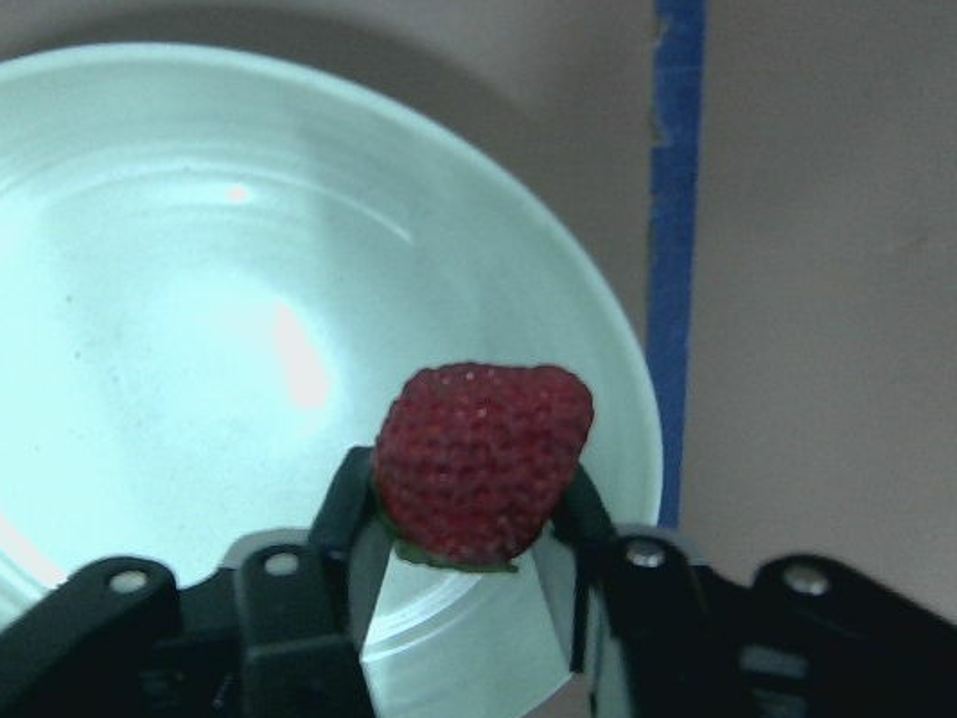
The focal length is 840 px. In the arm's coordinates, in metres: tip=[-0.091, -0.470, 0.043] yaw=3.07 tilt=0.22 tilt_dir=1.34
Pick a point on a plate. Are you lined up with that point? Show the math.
Plate: at (128, 280)
Where the gripper would land: (457, 498)
Error right in the picture ≈ -0.073 m
Error up in the picture ≈ 0.027 m
Picture right, in the arm's axes = (cos(yaw), sin(yaw)) = (cos(3.07), sin(3.07)) = (-0.997, 0.072)
Picture up, in the arm's axes = (-sin(yaw), cos(yaw)) = (-0.072, -0.997)
Move = error right · picture right + error up · picture up = -0.073 · (-0.997, 0.072) + 0.027 · (-0.072, -0.997) = (0.071, -0.032) m
New position = tip + move = (-0.091, -0.470) + (0.071, -0.032) = (-0.020, -0.502) m
Length of the move = √(0.071² + (-0.032)²) = 0.078 m
Lined up (within 0.02 m)? 0.078 ≥ 0.02, so no
